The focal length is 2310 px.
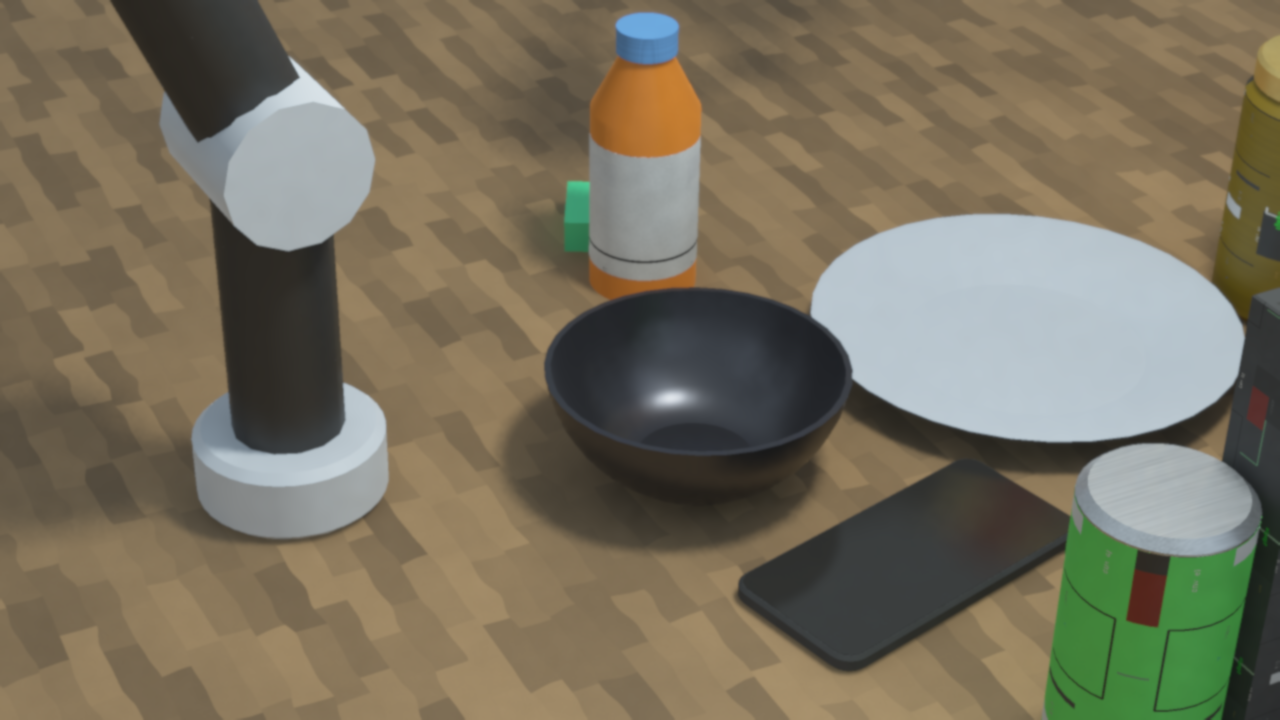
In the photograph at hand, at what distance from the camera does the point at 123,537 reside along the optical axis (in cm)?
99.6

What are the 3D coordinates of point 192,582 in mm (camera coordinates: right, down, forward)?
(-188, 93, 971)

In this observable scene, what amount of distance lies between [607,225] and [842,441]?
171mm

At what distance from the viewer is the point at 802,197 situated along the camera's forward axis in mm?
1262

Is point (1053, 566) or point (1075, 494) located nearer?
point (1075, 494)

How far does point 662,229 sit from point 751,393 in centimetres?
11.3

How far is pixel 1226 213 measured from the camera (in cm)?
115.0

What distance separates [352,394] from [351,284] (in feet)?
0.519

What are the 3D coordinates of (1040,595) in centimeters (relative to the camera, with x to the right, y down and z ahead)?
(16.8, 9.9, 97.3)

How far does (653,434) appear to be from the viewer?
1061mm

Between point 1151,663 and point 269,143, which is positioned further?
point 269,143

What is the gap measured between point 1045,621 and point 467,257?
390 mm

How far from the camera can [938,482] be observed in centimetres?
102.6

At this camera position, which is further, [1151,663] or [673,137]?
[673,137]

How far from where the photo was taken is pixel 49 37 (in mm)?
1418

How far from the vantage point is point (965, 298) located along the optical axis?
116.7 cm

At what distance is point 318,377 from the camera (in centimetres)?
97.6
